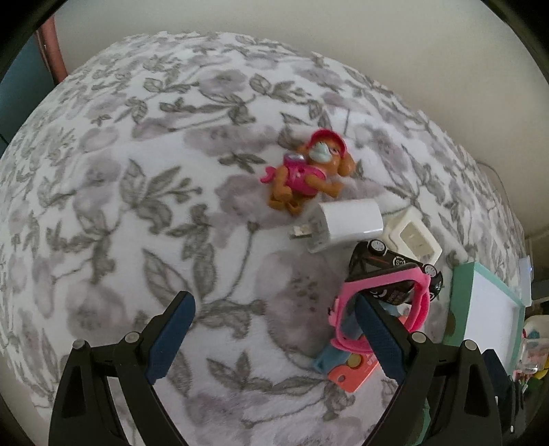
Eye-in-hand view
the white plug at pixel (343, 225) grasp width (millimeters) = 25
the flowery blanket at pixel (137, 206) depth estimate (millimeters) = 143
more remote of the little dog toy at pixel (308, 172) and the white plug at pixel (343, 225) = little dog toy
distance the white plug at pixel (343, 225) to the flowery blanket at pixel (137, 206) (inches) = 6.0
